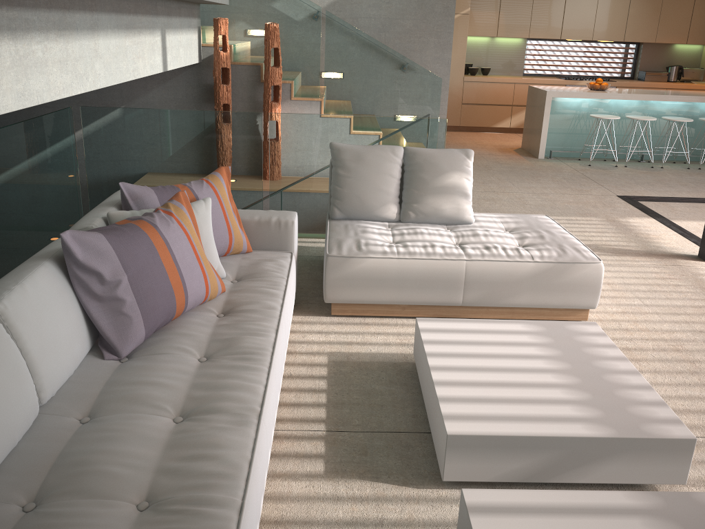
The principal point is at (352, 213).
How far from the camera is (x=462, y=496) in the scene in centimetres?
188

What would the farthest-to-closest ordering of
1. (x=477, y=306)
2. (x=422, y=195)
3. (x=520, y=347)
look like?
(x=422, y=195) → (x=477, y=306) → (x=520, y=347)

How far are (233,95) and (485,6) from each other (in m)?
5.16

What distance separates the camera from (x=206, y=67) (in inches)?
251

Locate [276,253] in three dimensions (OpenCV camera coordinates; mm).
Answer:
(-418, 222, 3344)

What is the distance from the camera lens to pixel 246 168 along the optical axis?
4625 mm

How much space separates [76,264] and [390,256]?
1.68m

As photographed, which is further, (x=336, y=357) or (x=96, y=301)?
(x=336, y=357)

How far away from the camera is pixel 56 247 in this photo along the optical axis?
2.35m

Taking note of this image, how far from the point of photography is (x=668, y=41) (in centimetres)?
999

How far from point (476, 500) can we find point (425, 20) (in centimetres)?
668

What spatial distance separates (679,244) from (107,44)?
4553mm

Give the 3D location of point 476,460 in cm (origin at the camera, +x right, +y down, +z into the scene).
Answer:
(44, 88, 218)

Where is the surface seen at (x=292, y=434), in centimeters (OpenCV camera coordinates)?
(-24, 91, 250)

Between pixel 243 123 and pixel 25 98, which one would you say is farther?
pixel 243 123

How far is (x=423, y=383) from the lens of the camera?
2.72 m

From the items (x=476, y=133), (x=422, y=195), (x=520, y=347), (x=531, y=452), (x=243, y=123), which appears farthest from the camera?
(x=476, y=133)

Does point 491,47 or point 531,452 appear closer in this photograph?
point 531,452

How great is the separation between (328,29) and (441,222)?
10.5 feet

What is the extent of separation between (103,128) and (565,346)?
3.53 meters

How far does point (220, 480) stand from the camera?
1.68 metres

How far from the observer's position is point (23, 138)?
147 inches

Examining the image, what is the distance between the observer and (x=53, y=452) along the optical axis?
1781 millimetres
